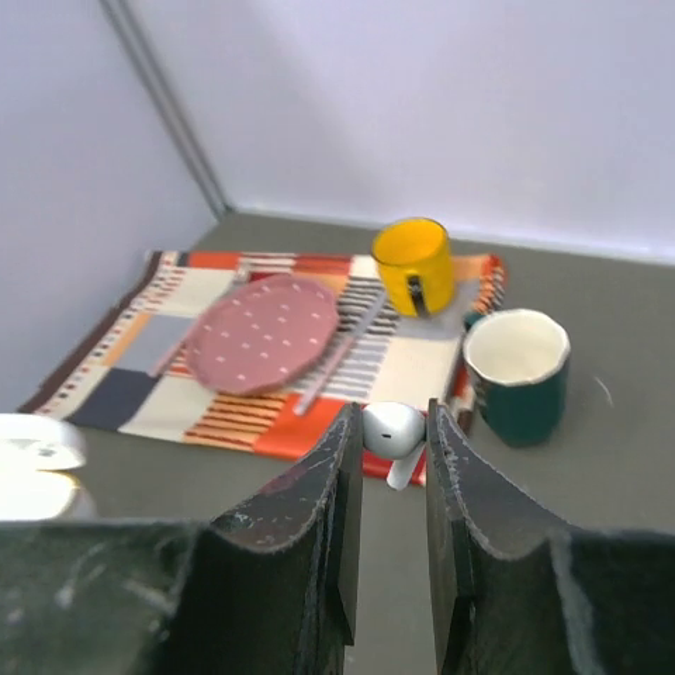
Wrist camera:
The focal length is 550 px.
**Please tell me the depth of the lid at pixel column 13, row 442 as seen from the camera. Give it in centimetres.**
Its depth is about 19.6 cm.

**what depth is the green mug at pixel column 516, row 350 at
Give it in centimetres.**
49.2 cm, roughly.

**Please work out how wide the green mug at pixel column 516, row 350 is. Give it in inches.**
roughly 3.1 in

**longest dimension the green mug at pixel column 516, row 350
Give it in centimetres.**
It's about 12.5 cm long.

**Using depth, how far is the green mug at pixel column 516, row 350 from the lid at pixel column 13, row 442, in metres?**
I'd say 0.380 m.

